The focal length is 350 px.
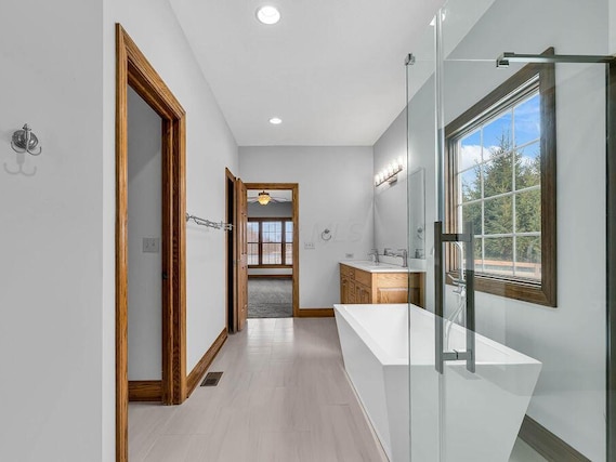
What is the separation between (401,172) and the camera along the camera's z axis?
4.37 meters

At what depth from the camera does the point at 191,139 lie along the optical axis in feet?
9.11

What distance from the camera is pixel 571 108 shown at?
94 cm

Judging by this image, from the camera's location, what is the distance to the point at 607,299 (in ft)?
2.99

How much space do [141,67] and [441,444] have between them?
216 cm

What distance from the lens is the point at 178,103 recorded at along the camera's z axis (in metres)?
2.41

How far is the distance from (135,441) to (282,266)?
386 inches

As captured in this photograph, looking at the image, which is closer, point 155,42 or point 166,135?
point 155,42

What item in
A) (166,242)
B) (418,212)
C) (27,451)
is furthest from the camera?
(166,242)

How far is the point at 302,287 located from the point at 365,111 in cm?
273

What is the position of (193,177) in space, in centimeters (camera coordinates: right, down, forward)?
(-94, -43, 281)

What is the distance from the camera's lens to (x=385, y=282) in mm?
3698

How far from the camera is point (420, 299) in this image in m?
1.44

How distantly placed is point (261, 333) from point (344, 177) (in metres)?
2.73

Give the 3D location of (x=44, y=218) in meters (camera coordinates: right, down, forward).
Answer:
(-0.85, -0.04, 1.10)

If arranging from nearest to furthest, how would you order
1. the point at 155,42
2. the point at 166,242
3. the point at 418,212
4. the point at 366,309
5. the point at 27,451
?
the point at 27,451
the point at 418,212
the point at 155,42
the point at 166,242
the point at 366,309

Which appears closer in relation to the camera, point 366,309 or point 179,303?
point 179,303

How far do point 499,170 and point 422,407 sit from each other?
93 centimetres

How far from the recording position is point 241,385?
2.74m

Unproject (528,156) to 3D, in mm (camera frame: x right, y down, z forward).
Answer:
(601, -204, 983)

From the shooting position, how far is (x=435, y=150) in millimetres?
1260

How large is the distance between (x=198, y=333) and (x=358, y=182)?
3.61 meters

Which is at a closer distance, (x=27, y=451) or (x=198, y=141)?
(x=27, y=451)
